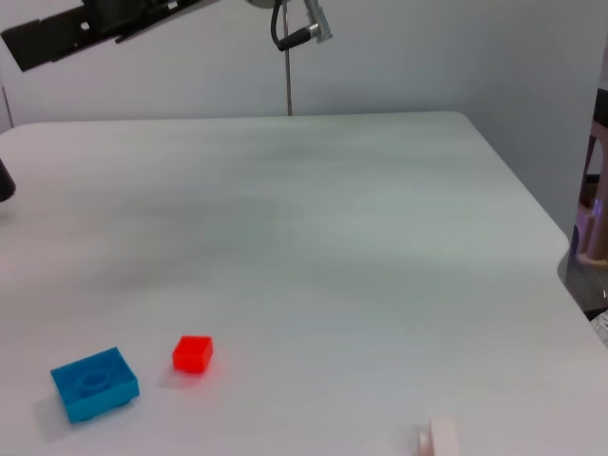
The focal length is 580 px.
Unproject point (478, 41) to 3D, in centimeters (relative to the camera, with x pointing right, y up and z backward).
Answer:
(22.2, 23.5, -72.1)

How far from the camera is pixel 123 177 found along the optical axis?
0.57 m

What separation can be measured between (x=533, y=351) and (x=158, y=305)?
21.0cm

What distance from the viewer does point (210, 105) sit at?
78.0 centimetres

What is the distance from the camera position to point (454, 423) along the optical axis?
249mm

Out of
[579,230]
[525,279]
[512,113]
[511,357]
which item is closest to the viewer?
[511,357]

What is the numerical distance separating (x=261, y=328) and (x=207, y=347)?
4.1 cm

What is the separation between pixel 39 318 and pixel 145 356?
8.2 centimetres

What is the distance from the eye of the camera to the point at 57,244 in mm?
434

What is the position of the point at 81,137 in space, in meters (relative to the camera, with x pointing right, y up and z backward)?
(-0.266, 0.116, -0.714)

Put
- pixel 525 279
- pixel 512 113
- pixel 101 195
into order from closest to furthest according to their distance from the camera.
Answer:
pixel 525 279
pixel 101 195
pixel 512 113

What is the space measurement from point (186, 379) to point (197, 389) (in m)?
0.01

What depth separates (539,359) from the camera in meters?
0.28

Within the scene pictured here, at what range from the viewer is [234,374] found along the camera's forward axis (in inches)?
11.24

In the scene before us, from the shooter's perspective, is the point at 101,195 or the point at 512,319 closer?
the point at 512,319

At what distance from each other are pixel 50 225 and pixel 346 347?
285 millimetres

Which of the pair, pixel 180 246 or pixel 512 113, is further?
pixel 512 113

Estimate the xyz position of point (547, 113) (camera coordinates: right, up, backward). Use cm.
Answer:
(32.0, 15.2, -74.9)

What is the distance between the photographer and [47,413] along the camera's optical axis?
267 millimetres

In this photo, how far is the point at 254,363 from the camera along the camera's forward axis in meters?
0.29

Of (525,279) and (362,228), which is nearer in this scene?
(525,279)

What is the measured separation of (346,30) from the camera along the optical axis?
2.390ft

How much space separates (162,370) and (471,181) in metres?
0.33
